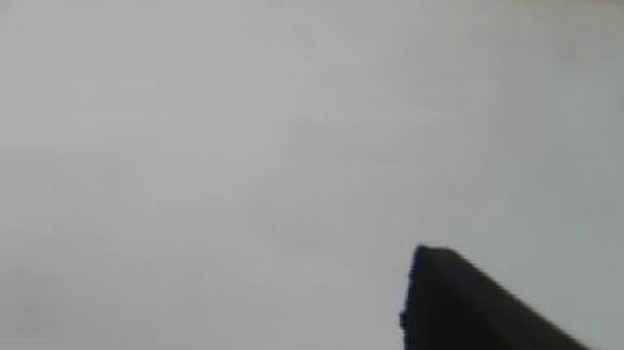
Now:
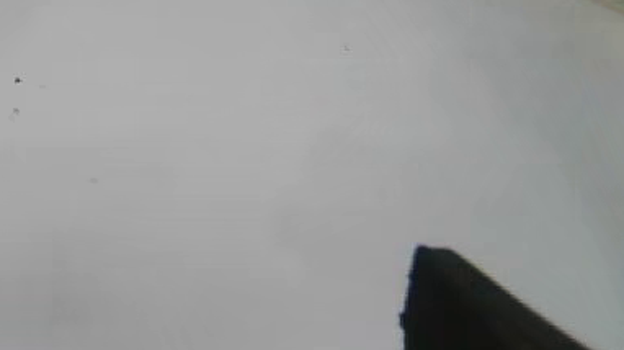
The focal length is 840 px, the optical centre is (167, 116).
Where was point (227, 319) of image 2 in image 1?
[202, 314]
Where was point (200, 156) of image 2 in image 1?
[164, 155]
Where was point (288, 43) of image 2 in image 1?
[243, 38]
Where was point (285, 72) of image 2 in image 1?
[242, 67]
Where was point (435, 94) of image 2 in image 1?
[388, 79]
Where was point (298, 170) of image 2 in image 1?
[261, 163]
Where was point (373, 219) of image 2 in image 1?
[337, 206]
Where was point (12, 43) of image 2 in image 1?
out of view
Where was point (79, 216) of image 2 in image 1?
[47, 223]
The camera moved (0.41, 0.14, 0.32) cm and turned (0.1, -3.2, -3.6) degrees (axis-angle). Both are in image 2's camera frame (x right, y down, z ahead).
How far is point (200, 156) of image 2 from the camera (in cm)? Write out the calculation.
Same point in image 1: (164, 155)
Lens distortion: small
With the camera's turn undone = (164, 155) rotated by (-0.1, 3.2, 3.6) degrees = (208, 158)
Disparity in x = 208 - 200 = 8 px, too small to triangulate
Depth: about 41.0 cm
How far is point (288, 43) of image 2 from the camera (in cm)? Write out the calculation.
Same point in image 1: (243, 38)
Lens distortion: small
With the camera's turn undone = (243, 38) rotated by (-0.1, 3.2, 3.6) degrees = (295, 45)
Disparity in x = 295 - 288 = 7 px, too small to triangulate
Depth: about 44.4 cm
